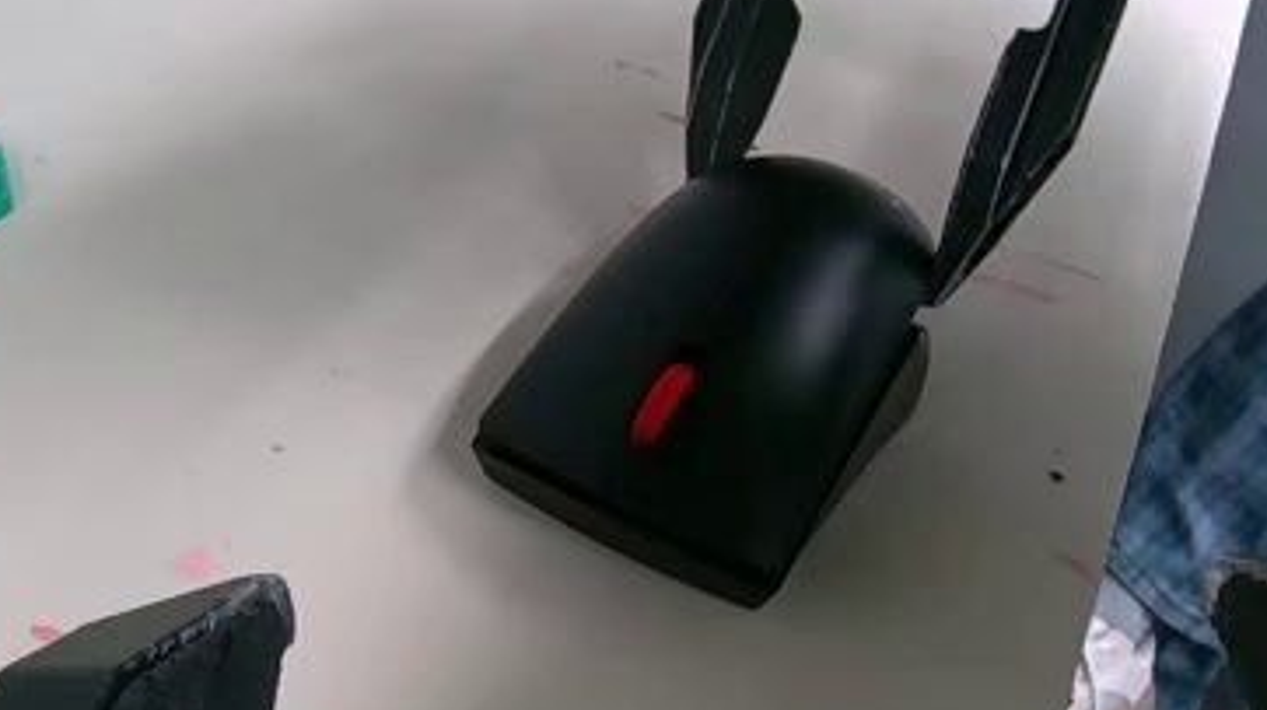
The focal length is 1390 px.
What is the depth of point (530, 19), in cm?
38.7
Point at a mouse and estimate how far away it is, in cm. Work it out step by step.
Location: (736, 361)
Opposite edges: (597, 266), (862, 466)
Span in the image = √((862 - 597)² + (466 - 266)²) = 332 px
Real span ≈ 6.2 cm
Depth = focal length × real span / span in the image = 1390 × 6.2 / 332 = 26.0 cm
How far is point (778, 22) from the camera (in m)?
0.301
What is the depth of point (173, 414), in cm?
23.4
